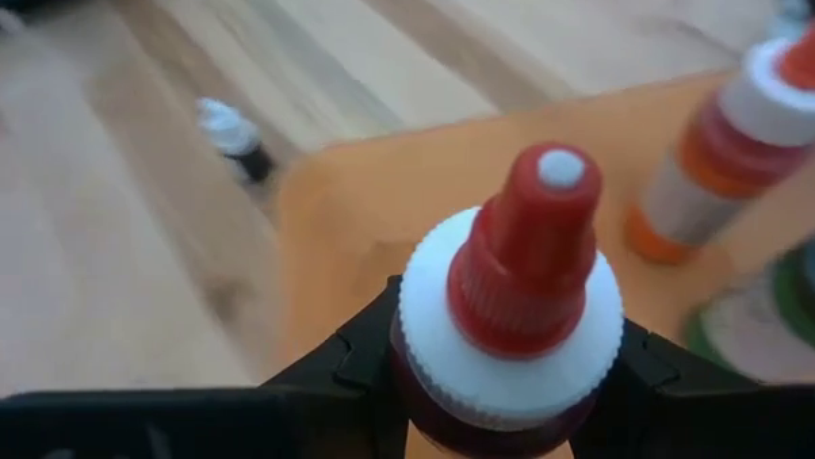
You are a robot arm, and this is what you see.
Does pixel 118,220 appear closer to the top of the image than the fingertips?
Yes.
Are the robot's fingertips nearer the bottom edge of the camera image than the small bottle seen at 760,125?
Yes.
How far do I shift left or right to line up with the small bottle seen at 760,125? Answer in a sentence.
For the fingers to line up with the small bottle seen at 760,125, the hand should shift 79mm right.
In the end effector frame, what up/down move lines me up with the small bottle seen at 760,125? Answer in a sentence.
Aligning the fingers with the small bottle seen at 760,125, as seen in the wrist camera, takes a vertical move of 38mm up.
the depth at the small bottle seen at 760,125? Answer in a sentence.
Looking through the camera, the small bottle seen at 760,125 is about 121mm away.
